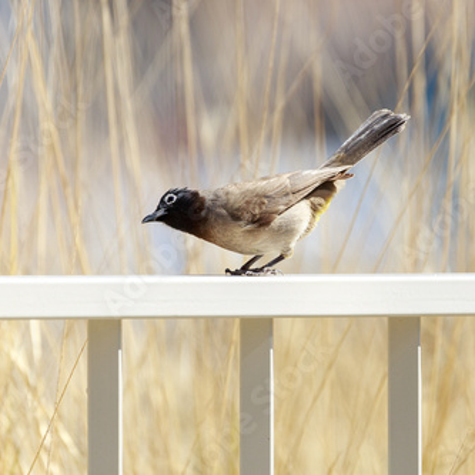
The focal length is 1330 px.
distance between the surface at <452, 32> and the surface at <277, 198> (centimetres) = 29
the bird at <273, 203> z distance from camera (centimetres) = 91
depth at the surface at <381, 186> (centimetres) = 120
the surface at <452, 32> depth (centimetres) = 111
the surface at <277, 198> z-depth (centimetres) = 91
distance camera to the surface at <354, 297> (centimetres) = 80
range the bird at <273, 203> to the surface at <381, 186> (centimetres) = 31
